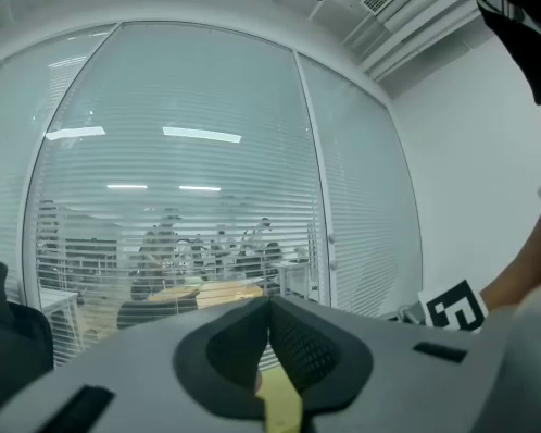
1. Can you estimate how far the spot at pixel (212, 132) is from the spot at pixel (175, 214)?
(1) 54.1 centimetres (2) 29.9 centimetres
2
2. Between the spot at pixel (407, 266) and the spot at pixel (175, 214), which is further from where the shot was taken?
(1) the spot at pixel (175, 214) (2) the spot at pixel (407, 266)
2
3. Please tell me the depth of the spot at pixel (309, 334) as seen from the camera.
(1) 6.8 centimetres (2) 23.4 centimetres (3) 3.7 centimetres (4) 12.6 centimetres
1
4. Compared to the spot at pixel (212, 132), how much farther from the lens is the spot at pixel (297, 87)?
(1) 12.2 centimetres (2) 21.0 centimetres
2
